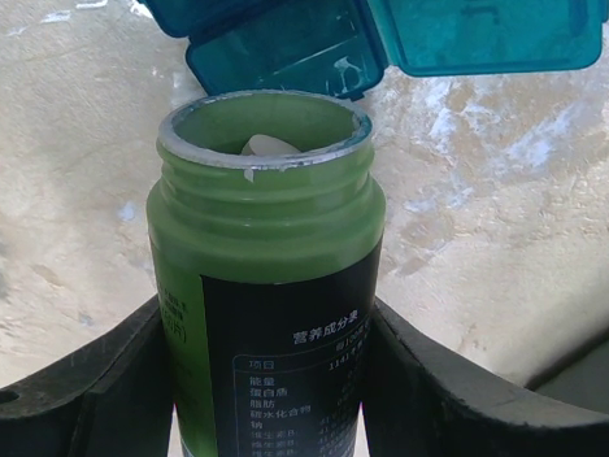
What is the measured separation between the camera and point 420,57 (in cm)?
10.7

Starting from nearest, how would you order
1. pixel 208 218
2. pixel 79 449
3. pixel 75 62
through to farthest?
pixel 79 449 < pixel 208 218 < pixel 75 62

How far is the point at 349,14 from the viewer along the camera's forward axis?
0.104 meters

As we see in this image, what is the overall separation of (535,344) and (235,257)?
19.6 centimetres

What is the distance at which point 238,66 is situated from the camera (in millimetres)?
110

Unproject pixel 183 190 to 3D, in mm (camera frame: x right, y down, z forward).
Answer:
(-21, -7, 89)

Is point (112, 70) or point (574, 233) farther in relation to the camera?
point (574, 233)

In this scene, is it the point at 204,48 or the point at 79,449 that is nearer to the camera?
the point at 79,449

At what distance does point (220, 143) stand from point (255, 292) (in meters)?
0.039

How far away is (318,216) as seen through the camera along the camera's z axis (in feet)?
0.296

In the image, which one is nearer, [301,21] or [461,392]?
[461,392]

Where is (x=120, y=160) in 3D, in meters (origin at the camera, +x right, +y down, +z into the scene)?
(-0.056, -0.021, 0.153)

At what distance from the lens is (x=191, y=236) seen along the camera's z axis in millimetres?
90

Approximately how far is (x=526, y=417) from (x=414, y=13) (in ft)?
0.244

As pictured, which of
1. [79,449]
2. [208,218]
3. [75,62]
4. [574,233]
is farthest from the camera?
[574,233]

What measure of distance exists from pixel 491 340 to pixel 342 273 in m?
0.163

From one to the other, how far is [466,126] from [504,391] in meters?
0.092

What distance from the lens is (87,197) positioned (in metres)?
0.163

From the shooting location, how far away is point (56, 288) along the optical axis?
194 mm

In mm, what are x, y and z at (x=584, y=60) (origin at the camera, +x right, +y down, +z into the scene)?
(48, -29, 90)

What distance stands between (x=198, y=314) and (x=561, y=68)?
0.264 feet

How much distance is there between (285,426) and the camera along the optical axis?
110mm

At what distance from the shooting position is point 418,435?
84 mm
